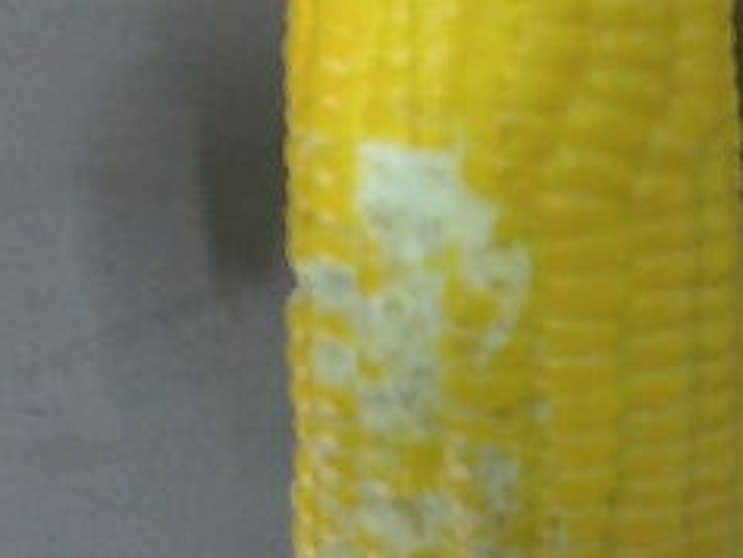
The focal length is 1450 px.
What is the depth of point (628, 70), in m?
0.13
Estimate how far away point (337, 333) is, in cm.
14.1
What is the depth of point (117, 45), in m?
0.17
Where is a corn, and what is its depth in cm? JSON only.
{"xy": [525, 493], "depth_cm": 13.9}
